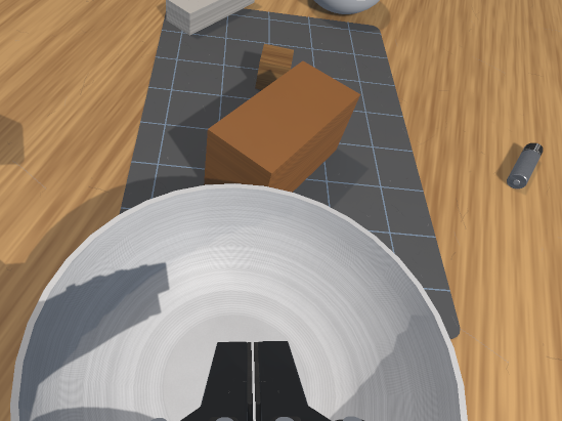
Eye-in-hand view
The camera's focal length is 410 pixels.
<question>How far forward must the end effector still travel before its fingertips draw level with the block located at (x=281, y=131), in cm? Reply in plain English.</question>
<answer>The along-axis distance from the fingertips to the block located at (x=281, y=131) works out to 15.3 centimeters.</answer>
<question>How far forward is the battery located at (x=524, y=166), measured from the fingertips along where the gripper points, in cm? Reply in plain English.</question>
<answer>Counting only the direction the gripper points, the battery located at (x=524, y=166) is ahead of the jaw tips by 22.5 centimeters.</answer>
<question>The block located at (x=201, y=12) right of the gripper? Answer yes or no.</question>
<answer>No.</answer>
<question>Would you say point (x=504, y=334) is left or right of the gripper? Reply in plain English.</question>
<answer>Horizontally, point (x=504, y=334) is offset from the gripper to the right.</answer>
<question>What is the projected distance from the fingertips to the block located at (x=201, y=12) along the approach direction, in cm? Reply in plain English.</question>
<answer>In the pointing direction, the distance still to close between the jaws and the block located at (x=201, y=12) is 31.8 centimeters.</answer>
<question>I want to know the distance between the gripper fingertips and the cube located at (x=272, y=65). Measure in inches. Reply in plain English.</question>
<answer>Measured at the fingertips, my distance to the cube located at (x=272, y=65) is 11.3 inches.</answer>
